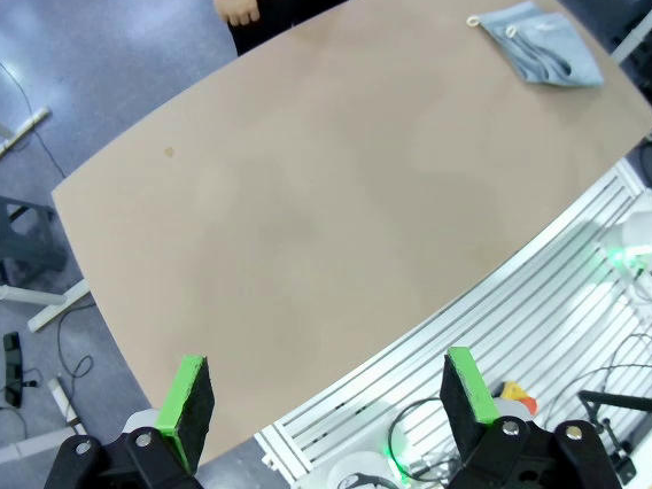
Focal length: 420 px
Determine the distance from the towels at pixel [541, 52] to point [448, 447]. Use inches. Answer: 32.1 inches.
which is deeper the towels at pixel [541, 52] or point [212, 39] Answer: Point [212, 39].
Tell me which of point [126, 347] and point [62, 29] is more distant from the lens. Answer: Point [62, 29].
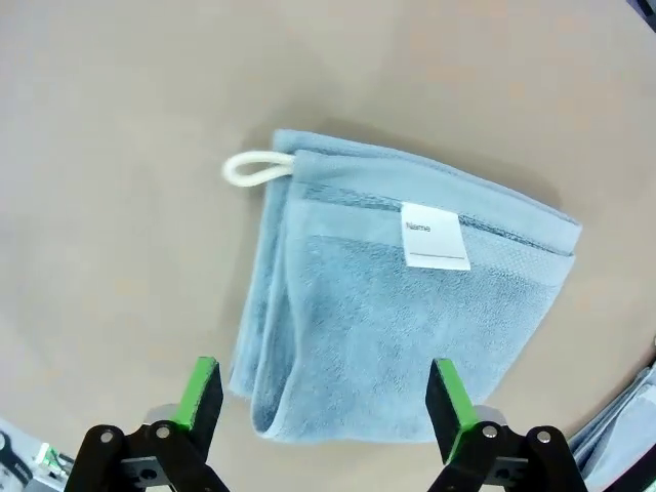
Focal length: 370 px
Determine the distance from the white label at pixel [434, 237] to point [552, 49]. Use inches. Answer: 4.8 inches.
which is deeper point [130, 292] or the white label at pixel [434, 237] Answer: Point [130, 292].
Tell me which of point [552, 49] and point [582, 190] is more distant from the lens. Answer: Point [582, 190].
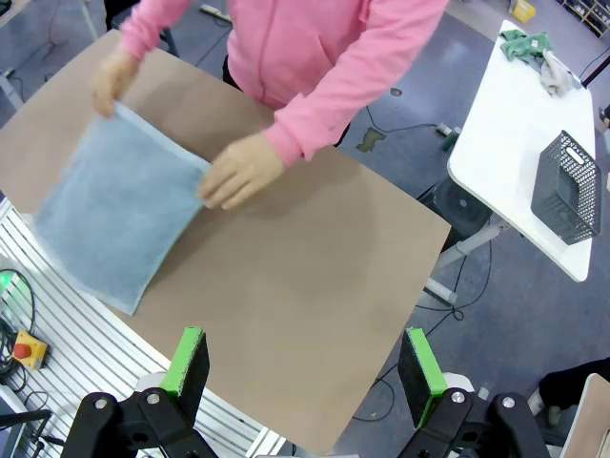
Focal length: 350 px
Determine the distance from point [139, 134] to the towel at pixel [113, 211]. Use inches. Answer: 5.6 inches.
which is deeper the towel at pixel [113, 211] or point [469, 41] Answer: Point [469, 41].
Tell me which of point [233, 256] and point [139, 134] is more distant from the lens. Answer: Point [233, 256].
